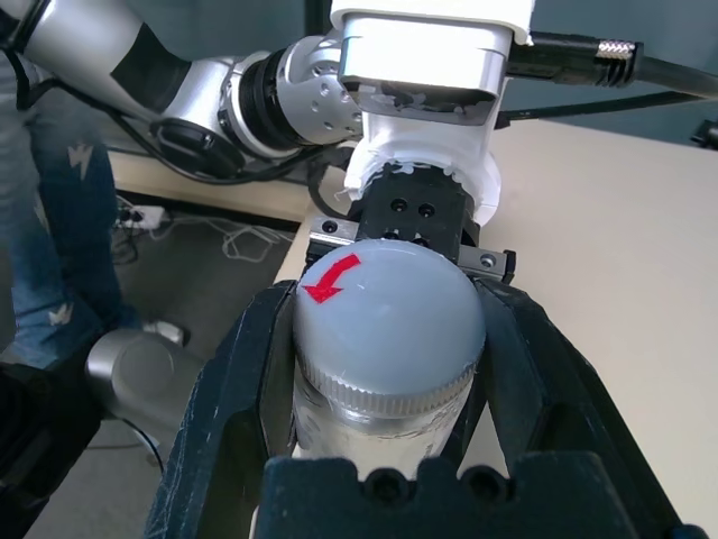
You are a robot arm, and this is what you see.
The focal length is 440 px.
**Question:** Give me the direct distance from the spot at (475, 263) to the spot at (675, 256). Answer in cm.
**Answer:** The distance is about 41.6 cm.

**Question:** how far apart the spot at (150, 370) and the spot at (305, 338)
Answer in cm.
**Answer:** Around 43.9 cm, point to point.

**Question:** 160 cm — is the spot at (175, 286) closer than that to the camera?
**Answer:** Yes

